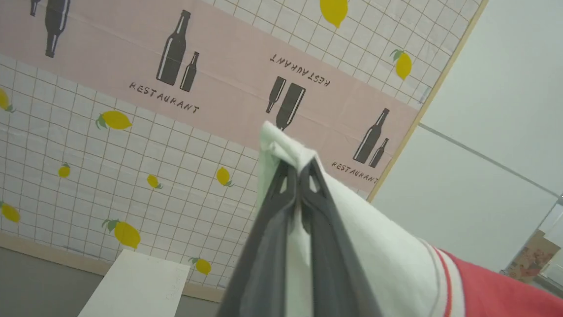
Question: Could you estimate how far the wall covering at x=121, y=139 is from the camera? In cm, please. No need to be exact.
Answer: The camera is 66 cm from the wall covering at x=121, y=139.

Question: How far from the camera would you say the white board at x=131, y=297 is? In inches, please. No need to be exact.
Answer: Its depth is about 27 in.

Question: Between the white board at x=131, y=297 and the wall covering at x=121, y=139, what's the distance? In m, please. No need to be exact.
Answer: roughly 0.44 m

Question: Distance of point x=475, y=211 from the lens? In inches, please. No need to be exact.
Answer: The depth is 46 in.

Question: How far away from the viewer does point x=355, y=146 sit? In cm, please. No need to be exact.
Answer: I'd say 75 cm.

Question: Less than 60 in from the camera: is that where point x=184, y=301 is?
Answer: Yep.

